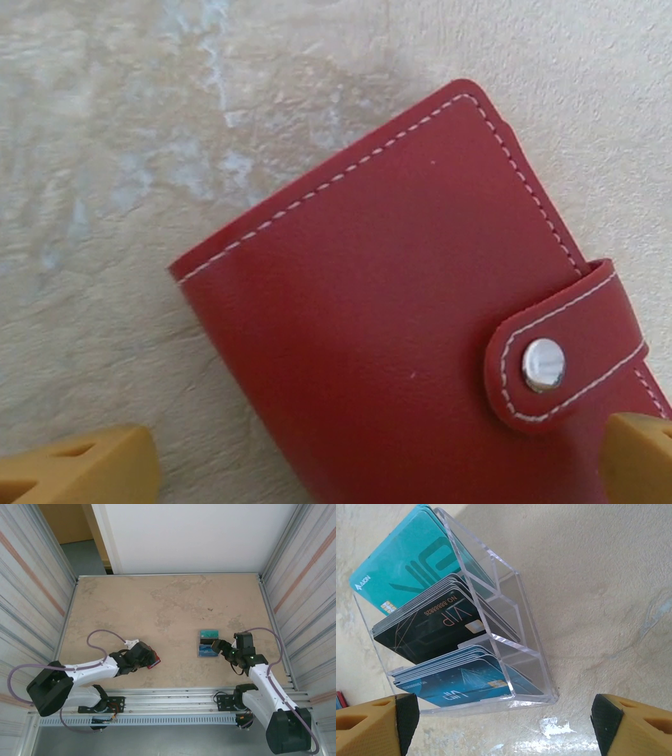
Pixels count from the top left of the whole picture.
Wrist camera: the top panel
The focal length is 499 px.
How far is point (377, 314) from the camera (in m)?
0.085
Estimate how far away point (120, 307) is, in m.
0.097
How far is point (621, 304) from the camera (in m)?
0.101
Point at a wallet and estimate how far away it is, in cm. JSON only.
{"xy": [386, 341], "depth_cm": 8.6}
